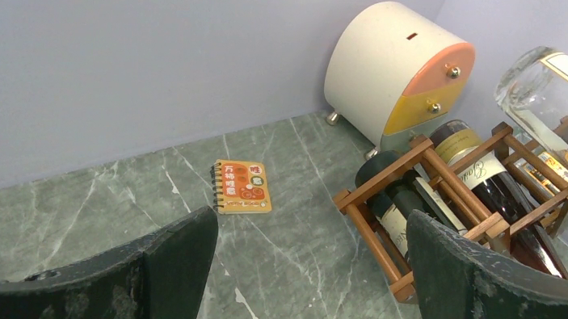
- How far away does the orange notebook sit from the point where this was shot? (Unit: inches)
= 22.1
- Let me know the depth of the dark bottle @ (485, 178). (Unit: inches)
= 18.3
- How wide must the gripper open to fit around the orange notebook? (Unit: inches)
= 3.2
- Can you measure the dark bottle @ (485, 178) to the wine rack @ (490, 228)? (Unit: inches)
= 6.7
